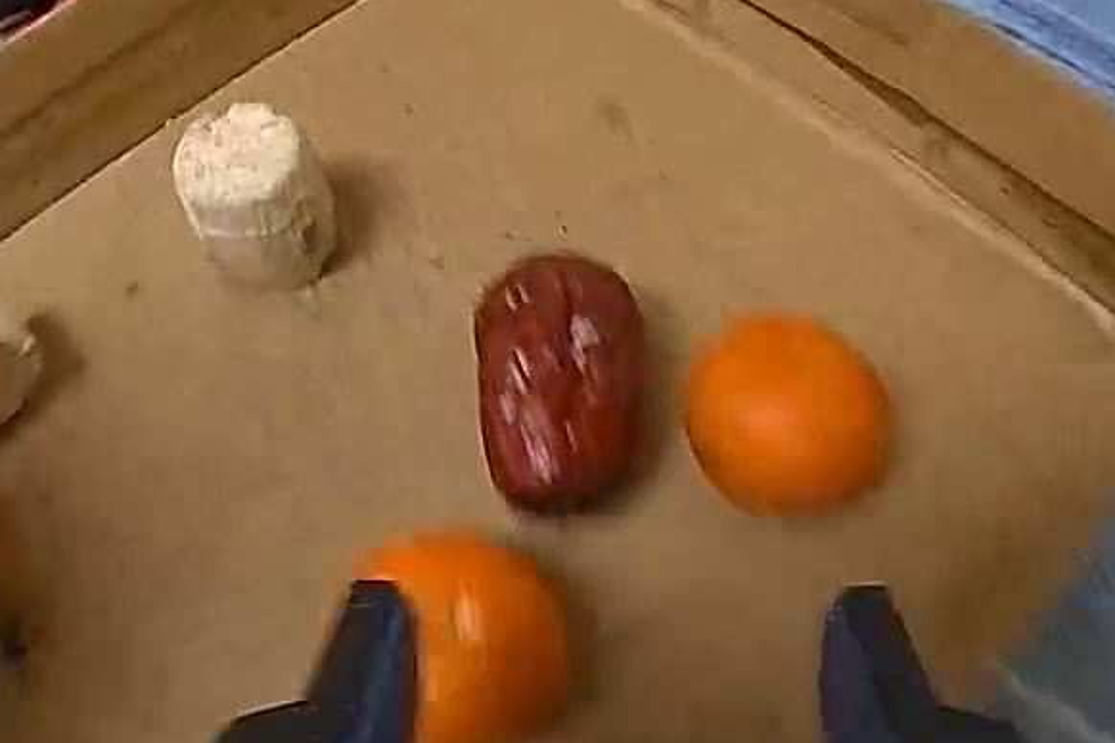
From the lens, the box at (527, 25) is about 10.3 inches away.
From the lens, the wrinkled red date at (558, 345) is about 7.1 inches away.
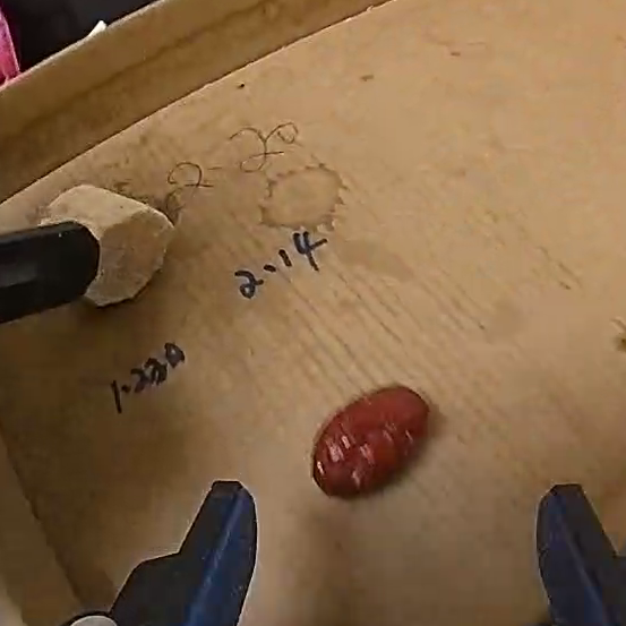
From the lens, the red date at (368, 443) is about 5.9 inches away.
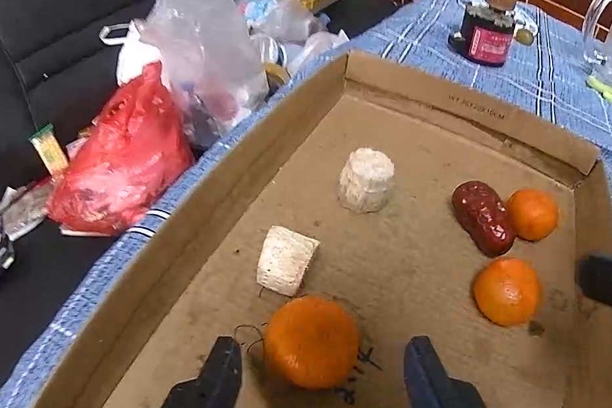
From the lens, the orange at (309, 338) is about 5.6 inches away.
